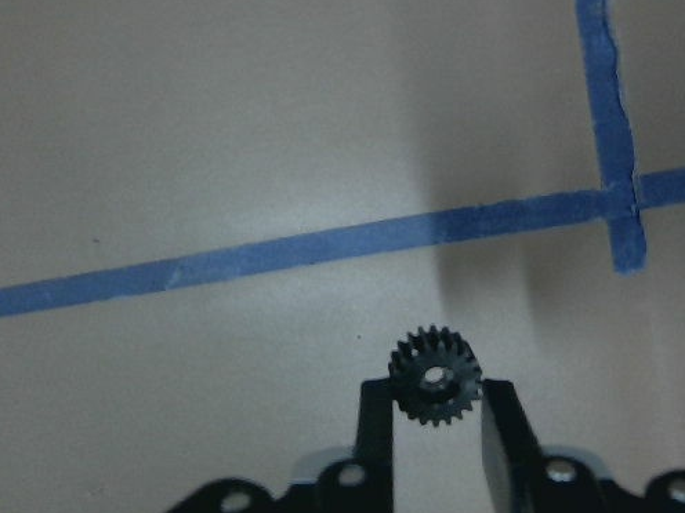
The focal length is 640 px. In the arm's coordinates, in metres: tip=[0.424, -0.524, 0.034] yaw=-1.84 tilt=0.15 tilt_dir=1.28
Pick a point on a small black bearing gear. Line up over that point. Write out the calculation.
Small black bearing gear: at (434, 377)
Going straight down, the gripper lands at: (436, 421)
Offset right in the picture ≈ -0.001 m
Offset up in the picture ≈ 0.008 m
Picture right, in the arm's axes = (cos(yaw), sin(yaw)) = (cos(-1.84), sin(-1.84)) = (-0.266, -0.964)
Picture up, in the arm's axes = (-sin(yaw), cos(yaw)) = (0.964, -0.266)
Move = offset right * picture right + offset up * picture up = -0.001 * (-0.266, -0.964) + 0.008 * (0.964, -0.266) = (0.008, -0.001) m
Target = tip + move = (0.424, -0.524) + (0.008, -0.001) = (0.432, -0.525) m
Distance to move = sqrt(0.008^2 + (-0.001)^2) = 0.008 m
Lined up before moving (within 0.02 m)? 0.008 < 0.02, so yes
